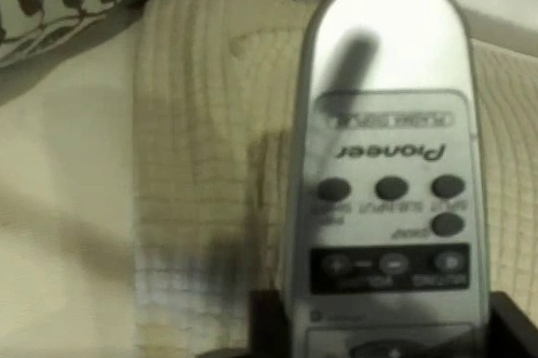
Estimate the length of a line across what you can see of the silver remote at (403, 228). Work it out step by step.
Actual span ≈ 4.3 cm
Edge pixels: (289, 228), (486, 229)
Span in pixels = √((486 − 289)² + (229 − 228)²) = 197 px
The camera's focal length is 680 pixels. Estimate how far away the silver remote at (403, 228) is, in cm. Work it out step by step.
Depth = focal length × actual span / span in pixels = 680 × 4.3 / 197 = 14.8 cm
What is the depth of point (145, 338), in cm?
20.1
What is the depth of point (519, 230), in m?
0.244
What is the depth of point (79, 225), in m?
0.211
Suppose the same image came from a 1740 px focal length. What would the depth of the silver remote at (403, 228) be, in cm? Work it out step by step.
Depth = focal length × actual span / span in pixels = 1740 × 4.3 / 197 = 38.0 cm
